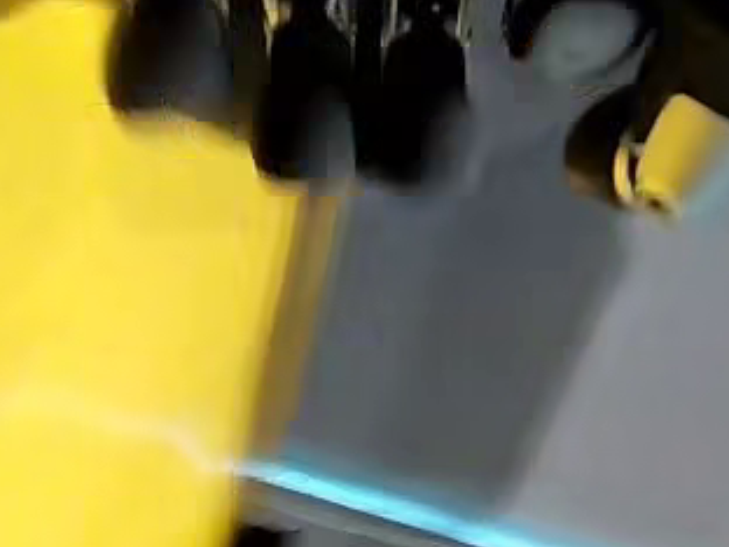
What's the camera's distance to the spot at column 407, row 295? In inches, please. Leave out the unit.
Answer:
32.1
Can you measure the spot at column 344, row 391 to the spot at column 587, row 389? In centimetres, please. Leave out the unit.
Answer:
27.8
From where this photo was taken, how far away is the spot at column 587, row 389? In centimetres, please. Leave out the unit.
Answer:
80.1
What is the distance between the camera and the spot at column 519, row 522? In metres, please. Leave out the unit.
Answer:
0.861
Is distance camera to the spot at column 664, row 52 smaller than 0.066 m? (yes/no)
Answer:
No.
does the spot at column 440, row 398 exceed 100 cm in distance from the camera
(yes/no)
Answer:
No.
